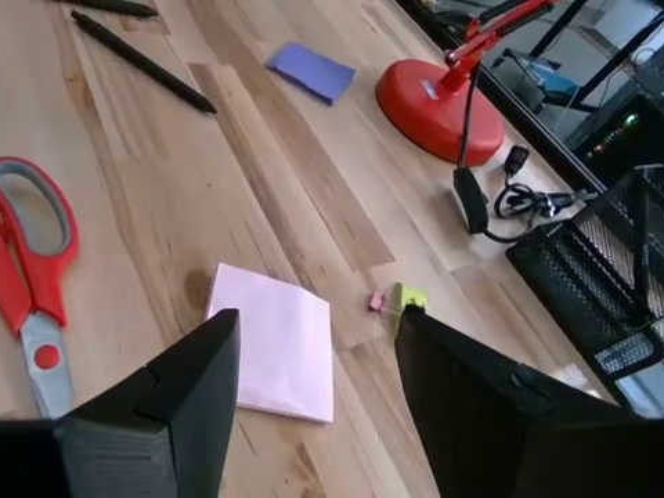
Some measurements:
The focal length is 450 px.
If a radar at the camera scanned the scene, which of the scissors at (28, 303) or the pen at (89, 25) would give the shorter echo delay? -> the scissors
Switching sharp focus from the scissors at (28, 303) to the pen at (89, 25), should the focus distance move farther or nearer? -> farther
